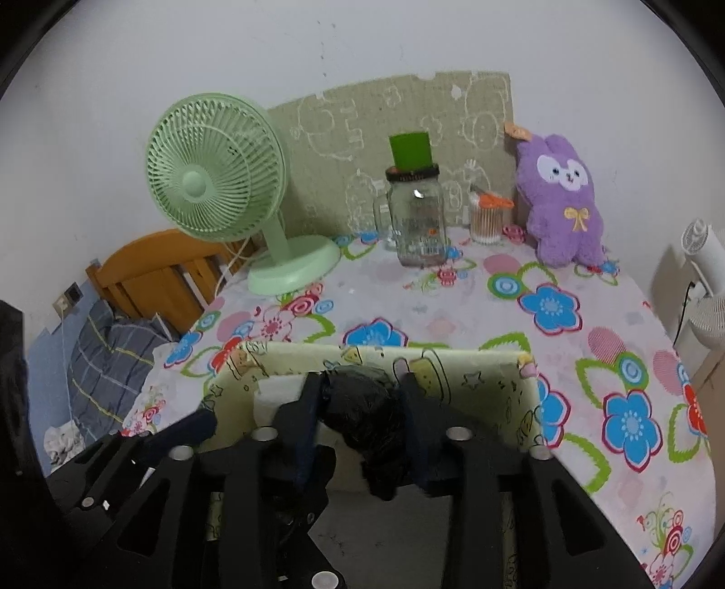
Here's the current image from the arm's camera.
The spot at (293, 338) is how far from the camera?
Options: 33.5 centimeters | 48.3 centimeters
33.5 centimeters
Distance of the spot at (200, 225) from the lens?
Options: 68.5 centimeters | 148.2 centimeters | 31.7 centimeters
31.7 centimeters
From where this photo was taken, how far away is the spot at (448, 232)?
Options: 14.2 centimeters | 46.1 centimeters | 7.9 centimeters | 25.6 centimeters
46.1 centimeters
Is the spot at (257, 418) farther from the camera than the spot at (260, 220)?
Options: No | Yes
No
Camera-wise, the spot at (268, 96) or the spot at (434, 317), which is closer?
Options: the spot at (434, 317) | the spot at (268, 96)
the spot at (434, 317)
